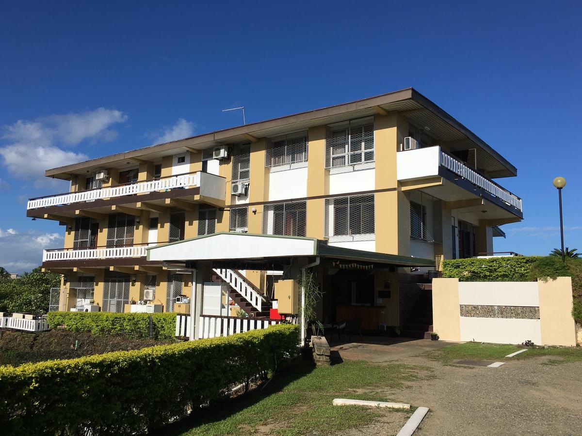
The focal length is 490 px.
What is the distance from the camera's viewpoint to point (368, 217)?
19.6 metres

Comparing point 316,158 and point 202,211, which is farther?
point 202,211

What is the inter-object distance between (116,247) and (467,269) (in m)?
17.4

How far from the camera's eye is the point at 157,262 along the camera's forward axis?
925 inches

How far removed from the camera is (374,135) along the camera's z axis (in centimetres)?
1973

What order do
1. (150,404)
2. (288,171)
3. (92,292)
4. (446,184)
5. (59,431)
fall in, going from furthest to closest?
(92,292)
(288,171)
(446,184)
(150,404)
(59,431)

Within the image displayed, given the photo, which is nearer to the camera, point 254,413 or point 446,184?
point 254,413

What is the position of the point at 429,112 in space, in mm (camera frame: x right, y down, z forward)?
(5522, -4192, 19391)

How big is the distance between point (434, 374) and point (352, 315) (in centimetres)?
879

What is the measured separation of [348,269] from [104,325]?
12091 millimetres

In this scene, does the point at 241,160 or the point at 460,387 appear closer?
the point at 460,387

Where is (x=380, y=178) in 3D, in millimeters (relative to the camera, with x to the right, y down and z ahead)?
(3524, -1576, 19219)

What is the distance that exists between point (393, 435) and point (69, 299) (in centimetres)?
2724

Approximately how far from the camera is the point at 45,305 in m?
31.1

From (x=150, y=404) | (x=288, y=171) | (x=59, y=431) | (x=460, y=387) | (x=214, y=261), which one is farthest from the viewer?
(x=288, y=171)

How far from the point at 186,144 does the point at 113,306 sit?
1006cm

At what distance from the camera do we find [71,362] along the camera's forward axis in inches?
247

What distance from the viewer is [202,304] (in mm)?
15922

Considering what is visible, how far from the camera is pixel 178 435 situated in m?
6.95

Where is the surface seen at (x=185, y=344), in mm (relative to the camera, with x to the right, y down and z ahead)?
(-1817, 2195, 8445)

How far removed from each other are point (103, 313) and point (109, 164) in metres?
9.56

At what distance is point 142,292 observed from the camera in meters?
26.0

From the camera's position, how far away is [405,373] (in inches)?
417
